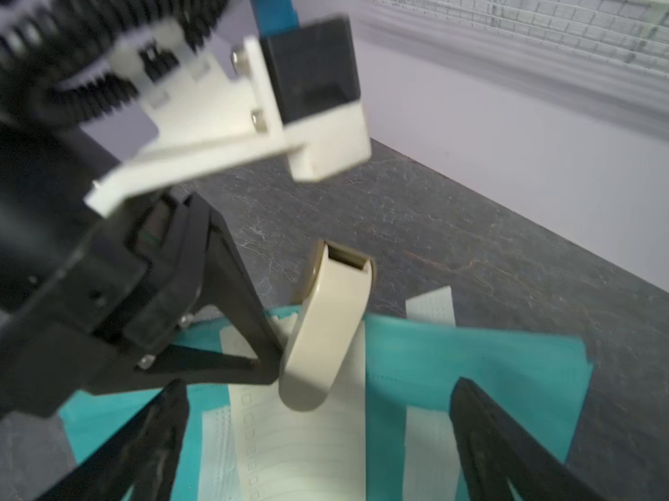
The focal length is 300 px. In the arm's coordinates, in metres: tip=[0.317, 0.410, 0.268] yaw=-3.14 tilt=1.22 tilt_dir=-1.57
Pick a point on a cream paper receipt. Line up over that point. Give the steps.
Cream paper receipt: at (305, 451)
Spot straight below the gripper: (318, 489)
Gap right in the image ≈ -0.006 m
Gap up in the image ≈ -0.002 m
Image right, in the arm's axes = (cos(yaw), sin(yaw)) = (cos(-3.14), sin(-3.14)) = (-1.000, -0.002)
Image up, in the arm's axes = (-sin(yaw), cos(yaw)) = (0.002, -1.000)
Move = gap right × image right + gap up × image up = -0.006 × (-1.000, -0.002) + (-0.002) × (0.002, -1.000) = (0.006, 0.002) m
Goal = tip + move = (0.317, 0.410) + (0.006, 0.002) = (0.323, 0.412) m
Distance to move = √(0.006² + 0.002²) = 0.006 m
Lined up to begin with (within 0.02 m)? 0.006 < 0.02, so yes
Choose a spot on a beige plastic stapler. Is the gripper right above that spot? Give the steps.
Beige plastic stapler: at (326, 334)
Spot straight below the gripper: (318, 489)
Gap right in the image ≈ 0.003 m
Gap up in the image ≈ 0.028 m
Image right, in the arm's axes = (cos(yaw), sin(yaw)) = (cos(-3.14), sin(-3.14)) = (-1.000, -0.002)
Image up, in the arm's axes = (-sin(yaw), cos(yaw)) = (0.002, -1.000)
Move = gap right × image right + gap up × image up = 0.003 × (-1.000, -0.002) + 0.028 × (0.002, -1.000) = (-0.003, -0.028) m
Goal = tip + move = (0.317, 0.410) + (-0.003, -0.028) = (0.314, 0.382) m
Distance to move = √((-0.003)² + (-0.028)²) = 0.028 m
Lined up (within 0.02 m)? 0.028 ≥ 0.02, so no
